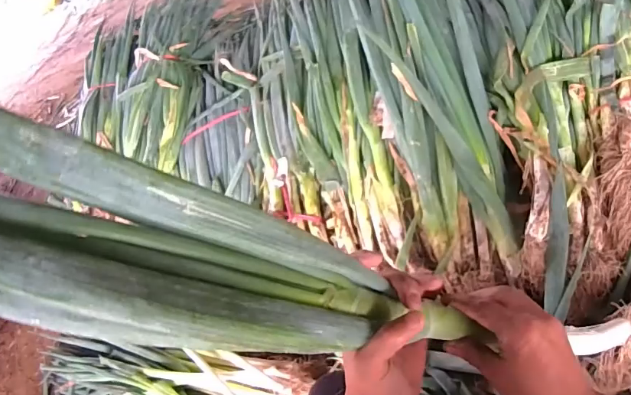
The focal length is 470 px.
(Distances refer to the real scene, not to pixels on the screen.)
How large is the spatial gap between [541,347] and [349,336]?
0.137 meters

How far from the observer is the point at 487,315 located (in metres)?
0.325

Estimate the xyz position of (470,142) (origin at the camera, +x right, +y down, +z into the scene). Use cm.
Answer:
(29.3, -10.4, 85.5)

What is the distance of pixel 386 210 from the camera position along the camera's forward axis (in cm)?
93.1

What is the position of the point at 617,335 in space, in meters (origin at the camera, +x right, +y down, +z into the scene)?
(0.304, 0.149, 0.398)

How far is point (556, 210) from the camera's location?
0.717 meters

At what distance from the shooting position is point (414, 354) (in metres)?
0.367

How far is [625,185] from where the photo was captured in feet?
2.159

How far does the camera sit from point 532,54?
811 millimetres

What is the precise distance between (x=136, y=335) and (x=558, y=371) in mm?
291

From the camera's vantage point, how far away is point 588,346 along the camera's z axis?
38.5 cm

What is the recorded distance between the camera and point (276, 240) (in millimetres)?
336

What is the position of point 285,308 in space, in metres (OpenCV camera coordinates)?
(-0.022, 0.075, 0.315)

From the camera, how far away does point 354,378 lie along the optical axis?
33.0cm
